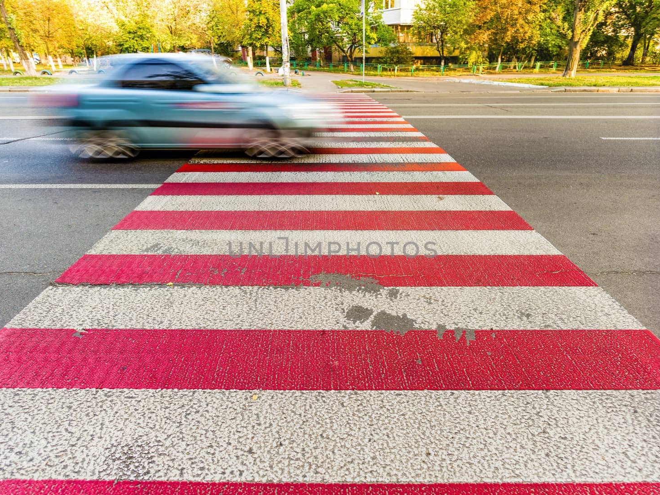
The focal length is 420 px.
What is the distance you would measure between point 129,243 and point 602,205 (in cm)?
558

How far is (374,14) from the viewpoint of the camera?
4771 cm

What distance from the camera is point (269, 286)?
345 centimetres

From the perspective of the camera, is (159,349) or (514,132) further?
(514,132)

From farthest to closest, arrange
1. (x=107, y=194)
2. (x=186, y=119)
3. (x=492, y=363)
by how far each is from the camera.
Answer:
(x=186, y=119), (x=107, y=194), (x=492, y=363)

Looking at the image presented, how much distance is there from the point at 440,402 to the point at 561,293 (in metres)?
1.69

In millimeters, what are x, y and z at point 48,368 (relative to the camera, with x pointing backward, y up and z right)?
(-2565, -737, -1713)

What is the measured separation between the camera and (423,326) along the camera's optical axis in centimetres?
295

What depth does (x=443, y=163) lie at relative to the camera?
284 inches

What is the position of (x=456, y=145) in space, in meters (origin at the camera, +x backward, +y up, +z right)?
(-8.67, 2.11, 2.62)

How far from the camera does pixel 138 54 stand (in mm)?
7170

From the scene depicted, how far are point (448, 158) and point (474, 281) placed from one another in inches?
177

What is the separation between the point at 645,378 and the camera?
8.15 ft

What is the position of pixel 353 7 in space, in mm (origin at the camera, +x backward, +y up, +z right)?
(-46308, 26378, 2546)

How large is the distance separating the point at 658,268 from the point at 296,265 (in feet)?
10.6

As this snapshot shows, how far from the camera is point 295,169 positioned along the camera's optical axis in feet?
22.4

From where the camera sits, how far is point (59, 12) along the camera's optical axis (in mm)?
42203

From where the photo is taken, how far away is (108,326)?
2950 millimetres

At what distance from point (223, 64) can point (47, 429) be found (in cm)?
723

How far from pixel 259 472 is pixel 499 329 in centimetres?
184

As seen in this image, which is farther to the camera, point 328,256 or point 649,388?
point 328,256

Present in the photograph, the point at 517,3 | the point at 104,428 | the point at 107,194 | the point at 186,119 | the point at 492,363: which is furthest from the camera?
the point at 517,3

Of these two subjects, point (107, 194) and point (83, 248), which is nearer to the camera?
point (83, 248)
